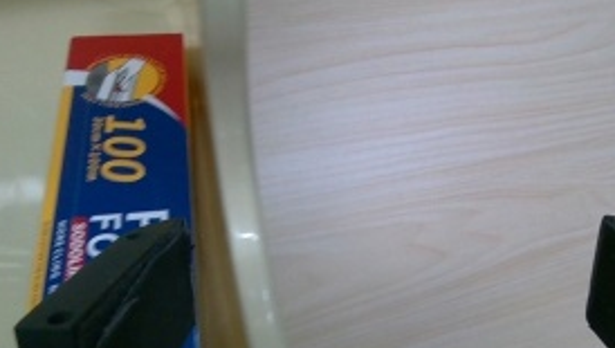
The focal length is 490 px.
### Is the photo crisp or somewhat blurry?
Somewhat blurry

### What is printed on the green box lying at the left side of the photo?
The box at the left is not green; it is mainly blue with red and yellow, and it has a large number 100 printed on it.

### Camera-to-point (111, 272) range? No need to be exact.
The depth is 76 millimetres.

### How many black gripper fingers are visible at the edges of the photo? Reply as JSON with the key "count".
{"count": 2}

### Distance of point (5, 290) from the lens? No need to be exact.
Somewhere near 259 millimetres.

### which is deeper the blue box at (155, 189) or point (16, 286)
That's point (16, 286).

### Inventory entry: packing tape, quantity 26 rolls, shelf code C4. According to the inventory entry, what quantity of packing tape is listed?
The entry lists 26 rolls of packing tape.

